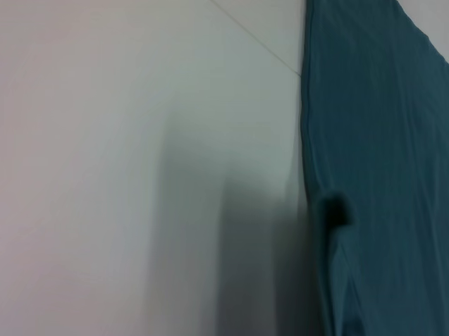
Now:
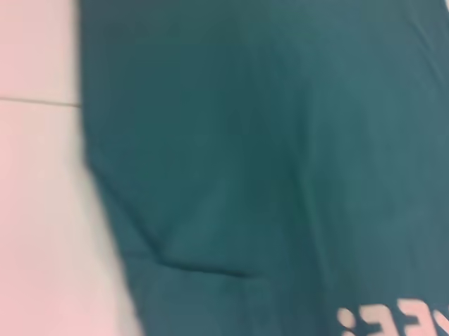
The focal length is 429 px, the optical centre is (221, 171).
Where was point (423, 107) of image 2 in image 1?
out of view
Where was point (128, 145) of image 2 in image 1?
[330, 126]
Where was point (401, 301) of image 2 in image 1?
out of view
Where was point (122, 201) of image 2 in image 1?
[326, 168]
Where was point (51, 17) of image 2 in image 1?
out of view
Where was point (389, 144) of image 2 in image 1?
out of view
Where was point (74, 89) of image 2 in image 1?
[298, 61]
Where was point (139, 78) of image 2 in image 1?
[336, 77]
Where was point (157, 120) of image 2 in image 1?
[347, 117]
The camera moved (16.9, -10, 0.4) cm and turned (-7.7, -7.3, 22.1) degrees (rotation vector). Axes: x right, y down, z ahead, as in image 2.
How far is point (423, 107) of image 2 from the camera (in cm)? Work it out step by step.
In image 1: out of view, so can't triangulate
Depth ≈ 49.7 cm
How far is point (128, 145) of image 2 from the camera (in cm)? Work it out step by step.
In image 1: (330, 126)
Lens distortion: small
Without the rotation = (330, 126) rotated by (7.7, 7.3, -22.1) degrees = (355, 13)
Shift in x = 355 - 128 = 227 px
Pixels from centre = 355 - 221 = 134 px
Depth = (focal length × move right - pixels from centre × move ahead) / shift = (429 × 16.9 - 134 × 0.4) / 227 = (7250.1 - 53.6) / 227 = 7196.5 / 227 = 31.7 cm
